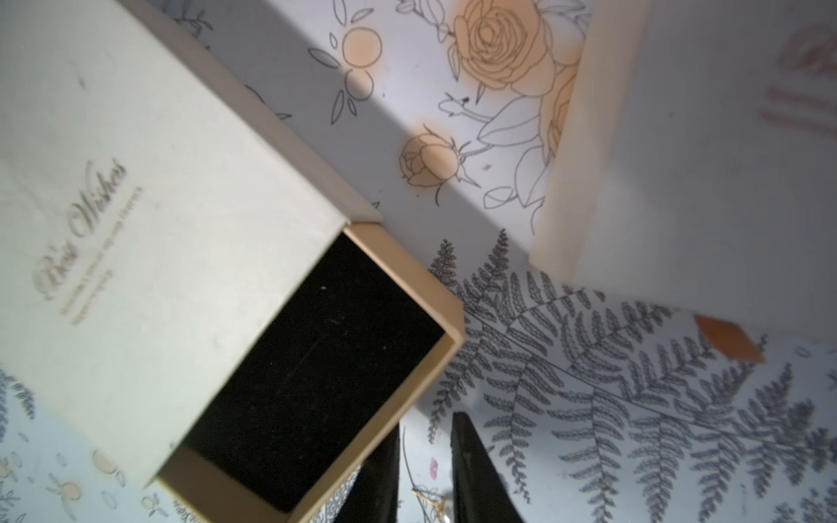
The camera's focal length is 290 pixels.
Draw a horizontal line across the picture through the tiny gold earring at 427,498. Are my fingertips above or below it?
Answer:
Above
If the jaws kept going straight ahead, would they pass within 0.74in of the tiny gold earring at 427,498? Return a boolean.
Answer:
False
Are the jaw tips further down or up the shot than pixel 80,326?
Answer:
Down
